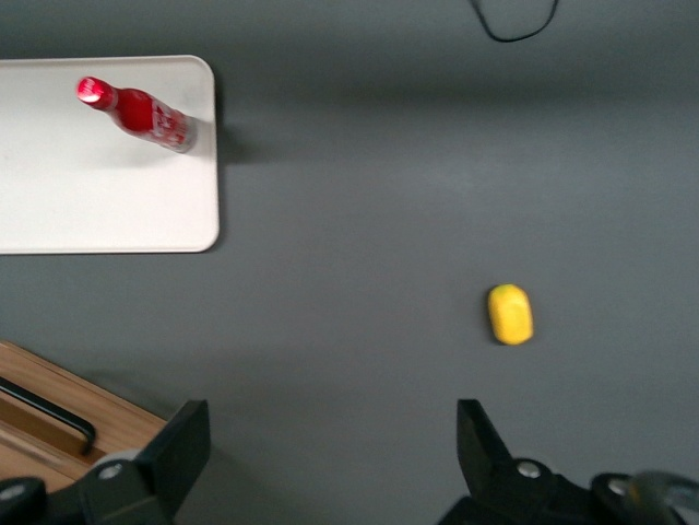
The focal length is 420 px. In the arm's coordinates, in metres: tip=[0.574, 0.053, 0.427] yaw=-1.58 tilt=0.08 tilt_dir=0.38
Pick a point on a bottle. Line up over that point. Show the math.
Bottle: pixel (137, 112)
Going straight down, the gripper lands at: (358, 282)
Offset right in the image ≈ -0.230 m
Offset up in the image ≈ 0.202 m
Image right, in the arm's axes = (cos(yaw), sin(yaw)) = (cos(-1.58), sin(-1.58)) = (-0.009, -1.000)
Image up, in the arm's axes = (-sin(yaw), cos(yaw)) = (1.000, -0.009)
Move = offset right · image right + offset up · image up = -0.230 · (-0.009, -1.000) + 0.202 · (1.000, -0.009) = (0.204, 0.228) m
New position = tip + move = (0.574, 0.053) + (0.204, 0.228) = (0.778, 0.281) m
Distance to move = √(0.204² + 0.228²) = 0.306 m
Lined up before moving (within 0.02 m)? 0.306 ≥ 0.02, so no
